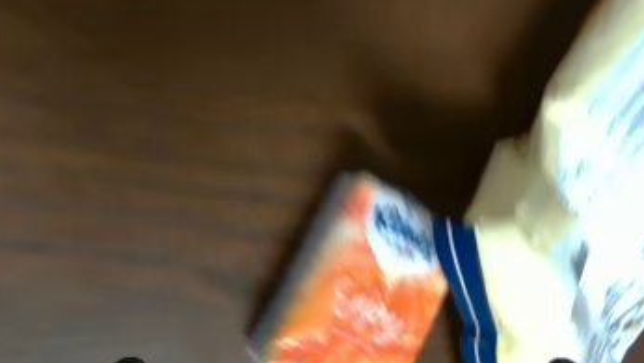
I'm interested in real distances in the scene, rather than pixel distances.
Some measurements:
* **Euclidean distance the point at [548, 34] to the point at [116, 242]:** 19.5 centimeters
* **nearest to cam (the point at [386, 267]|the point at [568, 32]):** the point at [386, 267]
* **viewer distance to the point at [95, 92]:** 20.4 centimeters
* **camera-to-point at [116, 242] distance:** 20.6 centimeters
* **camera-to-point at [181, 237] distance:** 21.3 centimeters
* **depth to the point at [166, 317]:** 21.2 centimeters
